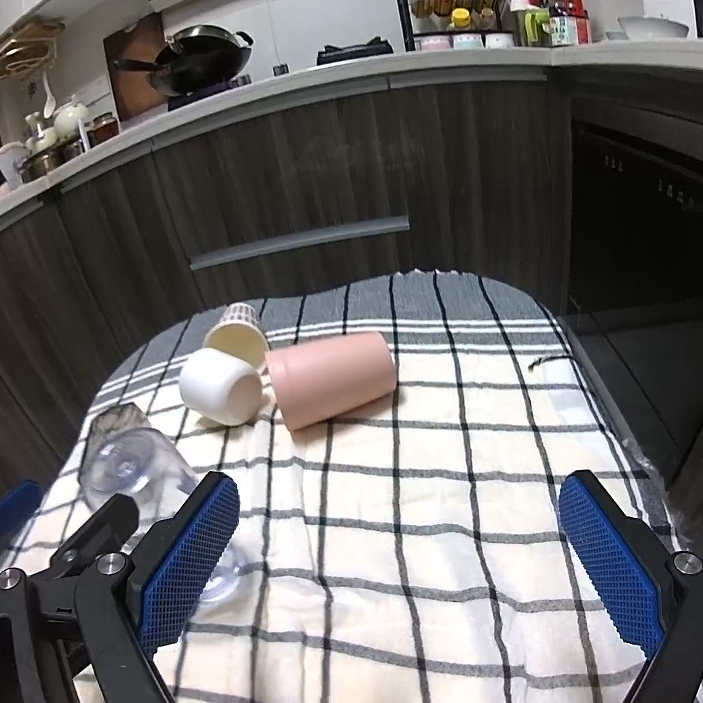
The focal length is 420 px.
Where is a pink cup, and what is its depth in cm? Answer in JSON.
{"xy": [326, 378], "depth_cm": 33.9}
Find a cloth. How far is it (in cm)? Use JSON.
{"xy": [412, 617], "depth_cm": 21.9}
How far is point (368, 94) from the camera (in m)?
0.762
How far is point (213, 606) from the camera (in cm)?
23.1
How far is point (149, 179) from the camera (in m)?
0.831
